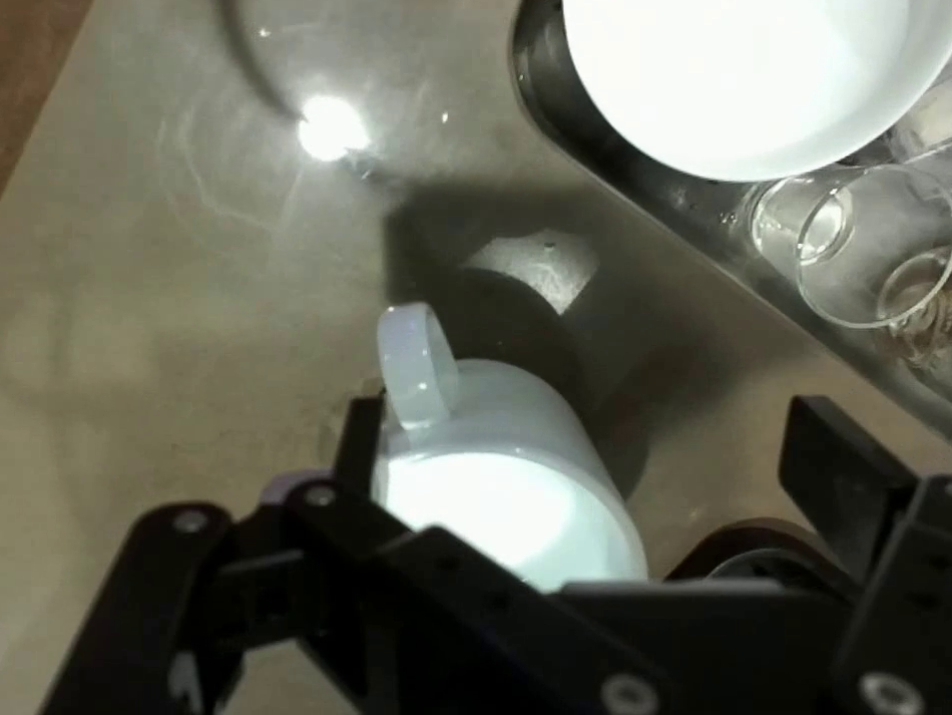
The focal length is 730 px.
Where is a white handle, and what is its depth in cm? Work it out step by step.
Position in the image: (419, 365)
Endpoints: (402, 306), (433, 423)
Span in the image = sqrt((433 - 402)^2 + (423 - 306)^2) = 121 px
True span ≈ 3.1 cm
Distance from the camera = focal length * true span / span in the image = 730 * 3.1 / 121 = 18.7 cm
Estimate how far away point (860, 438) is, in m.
0.136
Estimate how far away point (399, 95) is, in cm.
20.9
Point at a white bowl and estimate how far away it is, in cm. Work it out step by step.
Position in the image: (749, 84)
Endpoints: (585, 87), (927, 87)
Span in the image = 927 - 585 = 342 px
True span ≈ 14.2 cm
Distance from the camera = focal length * true span / span in the image = 730 * 14.2 / 342 = 30.3 cm
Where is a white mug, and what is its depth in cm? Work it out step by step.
Position in the image: (490, 467)
Endpoints: (387, 395), (645, 563)
Span in the image = sqrt((645 - 387)^2 + (563 - 395)^2) = 308 px
True span ≈ 7.9 cm
Distance from the camera = focal length * true span / span in the image = 730 * 7.9 / 308 = 18.7 cm
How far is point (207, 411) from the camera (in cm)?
25.0
